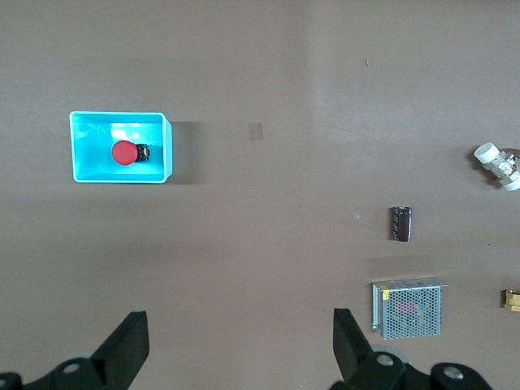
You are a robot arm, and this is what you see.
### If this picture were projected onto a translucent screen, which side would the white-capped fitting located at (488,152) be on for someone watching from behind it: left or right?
Left

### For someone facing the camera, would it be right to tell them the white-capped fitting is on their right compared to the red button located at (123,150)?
No

